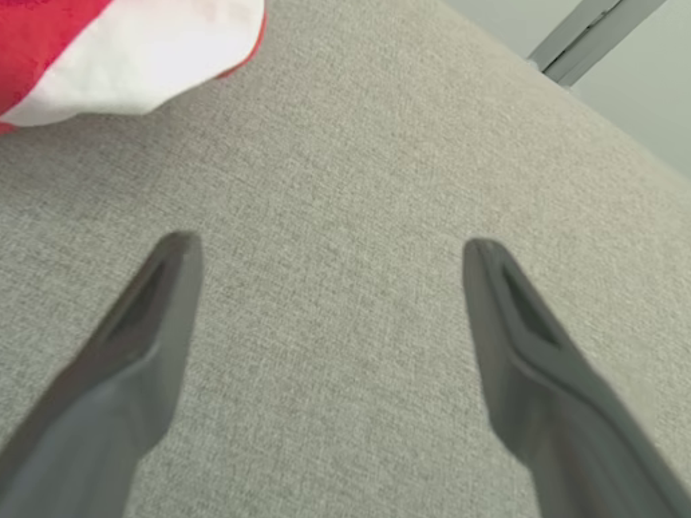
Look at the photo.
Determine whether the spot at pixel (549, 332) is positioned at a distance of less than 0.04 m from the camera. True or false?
false
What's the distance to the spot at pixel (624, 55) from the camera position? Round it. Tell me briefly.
Depth: 0.83 m.
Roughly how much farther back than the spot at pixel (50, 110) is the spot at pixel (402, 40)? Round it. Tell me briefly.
Approximately 0.21 m.
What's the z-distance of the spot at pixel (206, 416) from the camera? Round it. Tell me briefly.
Depth: 0.19 m.
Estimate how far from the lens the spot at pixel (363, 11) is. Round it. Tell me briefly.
I'd say 0.36 m.
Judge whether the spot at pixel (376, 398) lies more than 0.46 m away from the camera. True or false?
false
